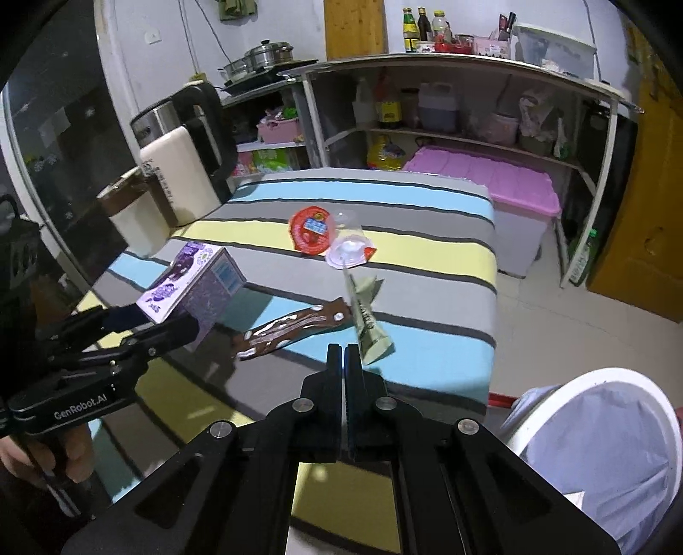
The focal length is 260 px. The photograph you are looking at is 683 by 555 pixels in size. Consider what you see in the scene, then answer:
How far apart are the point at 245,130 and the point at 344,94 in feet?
1.74

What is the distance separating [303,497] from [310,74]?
3.484 feet

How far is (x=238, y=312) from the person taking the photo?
22.3cm

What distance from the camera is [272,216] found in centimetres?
33.0

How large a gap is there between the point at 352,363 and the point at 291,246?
0.20 metres

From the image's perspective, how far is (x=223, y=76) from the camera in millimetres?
1031

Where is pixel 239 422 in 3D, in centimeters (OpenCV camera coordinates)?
(-6.8, 9.2, 15.3)

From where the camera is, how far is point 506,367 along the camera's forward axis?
612 mm

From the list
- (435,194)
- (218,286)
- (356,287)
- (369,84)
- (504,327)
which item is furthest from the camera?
(369,84)

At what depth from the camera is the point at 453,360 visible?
158 millimetres

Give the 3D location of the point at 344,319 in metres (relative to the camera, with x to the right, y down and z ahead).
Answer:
(0.004, 0.024, 0.189)

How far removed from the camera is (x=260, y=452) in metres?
0.06

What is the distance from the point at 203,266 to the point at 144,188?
10.46 inches

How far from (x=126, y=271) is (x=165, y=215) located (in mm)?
124

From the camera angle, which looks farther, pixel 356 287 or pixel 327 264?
pixel 327 264

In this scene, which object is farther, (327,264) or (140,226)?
(140,226)

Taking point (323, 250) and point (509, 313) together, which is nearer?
point (323, 250)

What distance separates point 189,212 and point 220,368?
304mm

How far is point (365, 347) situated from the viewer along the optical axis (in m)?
0.17

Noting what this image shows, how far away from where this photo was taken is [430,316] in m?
0.18

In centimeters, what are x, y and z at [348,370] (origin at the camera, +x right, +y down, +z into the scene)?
(0.4, 3.3, 10.0)

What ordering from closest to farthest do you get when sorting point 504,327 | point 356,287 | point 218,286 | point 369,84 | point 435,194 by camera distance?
point 218,286 → point 356,287 → point 435,194 → point 504,327 → point 369,84

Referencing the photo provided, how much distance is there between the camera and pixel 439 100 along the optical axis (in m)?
0.78
